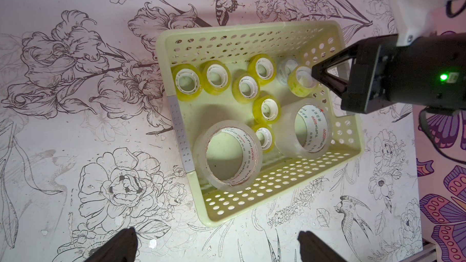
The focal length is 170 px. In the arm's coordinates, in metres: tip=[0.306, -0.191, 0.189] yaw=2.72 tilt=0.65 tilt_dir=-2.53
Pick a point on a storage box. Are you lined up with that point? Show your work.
Storage box: at (258, 183)
Where the gripper would land, going straight down: (175, 187)
Error right in the picture ≈ 0.120 m
Error up in the picture ≈ 0.004 m
Picture right, in the arm's axes = (cos(yaw), sin(yaw)) = (cos(2.72), sin(2.72)) = (-0.912, 0.409)
Picture up, in the arm's axes = (-sin(yaw), cos(yaw)) = (-0.409, -0.912)
Move = error right * picture right + error up * picture up = 0.120 * (-0.912, 0.409) + 0.004 * (-0.409, -0.912) = (-0.111, 0.045) m
New position = tip + move = (0.306, -0.191) + (-0.111, 0.045) = (0.195, -0.146) m
Length of the move = sqrt((-0.111)^2 + 0.045^2) = 0.120 m
Lined up (within 0.02 m)? 0.120 >= 0.02, so no
